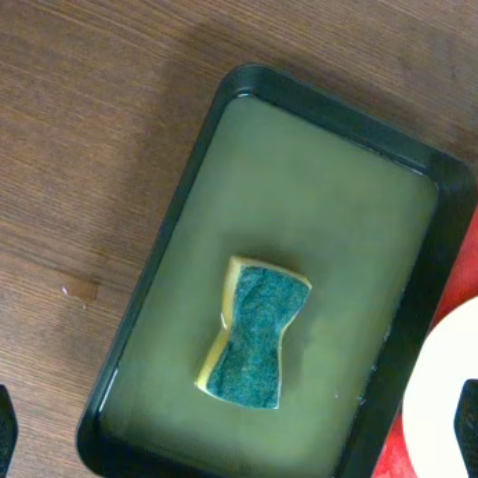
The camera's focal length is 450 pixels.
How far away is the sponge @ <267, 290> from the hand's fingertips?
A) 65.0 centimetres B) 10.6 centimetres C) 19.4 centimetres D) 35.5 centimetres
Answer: C) 19.4 centimetres
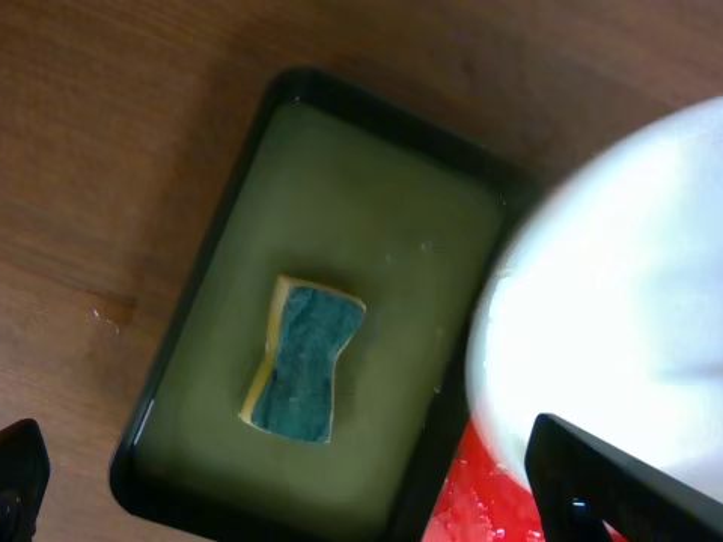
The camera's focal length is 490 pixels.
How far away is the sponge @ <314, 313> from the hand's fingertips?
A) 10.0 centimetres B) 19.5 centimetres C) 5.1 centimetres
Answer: B) 19.5 centimetres
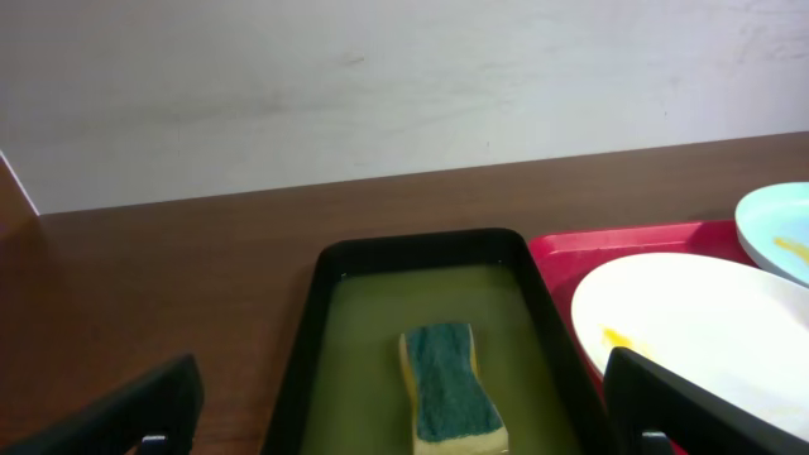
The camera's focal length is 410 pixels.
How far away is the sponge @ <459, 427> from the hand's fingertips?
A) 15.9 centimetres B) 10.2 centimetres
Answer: A) 15.9 centimetres
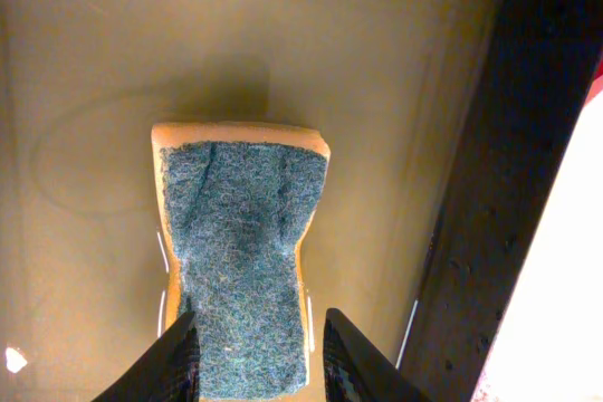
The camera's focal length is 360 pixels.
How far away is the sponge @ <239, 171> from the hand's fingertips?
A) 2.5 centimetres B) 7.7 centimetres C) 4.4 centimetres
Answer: C) 4.4 centimetres
